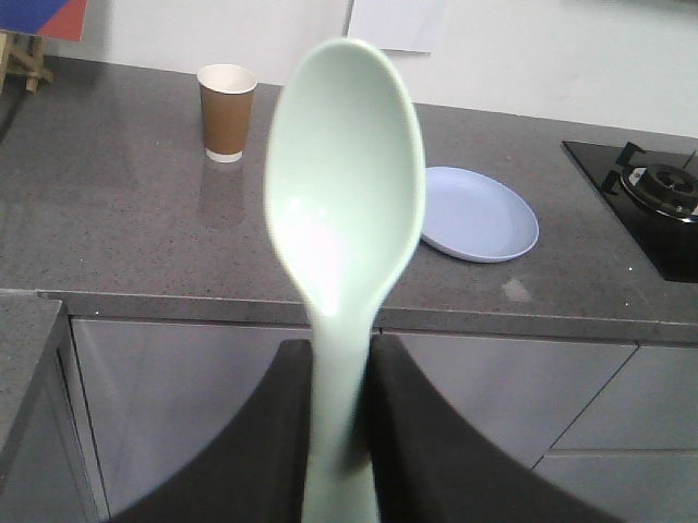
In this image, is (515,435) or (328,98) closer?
(328,98)

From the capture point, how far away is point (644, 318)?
74.9 cm

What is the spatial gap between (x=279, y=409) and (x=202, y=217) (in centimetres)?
68.9

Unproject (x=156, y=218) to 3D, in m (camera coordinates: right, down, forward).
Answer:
(-0.242, -0.027, 0.731)

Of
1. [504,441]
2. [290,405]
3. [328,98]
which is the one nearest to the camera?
[290,405]

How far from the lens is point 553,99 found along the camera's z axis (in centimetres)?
116.9

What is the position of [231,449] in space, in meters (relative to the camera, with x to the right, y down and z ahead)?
(-0.014, 0.029, 0.075)

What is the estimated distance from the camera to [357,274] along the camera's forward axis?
120 mm

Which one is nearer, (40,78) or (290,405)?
(290,405)

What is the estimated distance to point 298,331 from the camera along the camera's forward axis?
2.315ft

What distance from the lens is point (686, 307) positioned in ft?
2.570

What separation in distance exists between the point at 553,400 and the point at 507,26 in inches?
27.69

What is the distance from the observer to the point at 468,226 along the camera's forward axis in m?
0.830

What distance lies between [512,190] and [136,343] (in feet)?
2.026

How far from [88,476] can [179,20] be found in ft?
2.710

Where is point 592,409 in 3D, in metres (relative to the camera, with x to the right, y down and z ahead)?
(0.435, 0.288, 0.904)

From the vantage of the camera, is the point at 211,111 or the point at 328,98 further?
the point at 211,111

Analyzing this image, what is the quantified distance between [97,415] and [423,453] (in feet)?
2.760

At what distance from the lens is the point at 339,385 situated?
110 millimetres

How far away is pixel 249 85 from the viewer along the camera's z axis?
821 mm

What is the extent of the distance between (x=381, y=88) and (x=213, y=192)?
2.277 feet

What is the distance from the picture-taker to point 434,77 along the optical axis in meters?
1.114

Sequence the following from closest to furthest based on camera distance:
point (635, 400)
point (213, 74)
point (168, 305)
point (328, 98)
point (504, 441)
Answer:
1. point (328, 98)
2. point (168, 305)
3. point (213, 74)
4. point (635, 400)
5. point (504, 441)
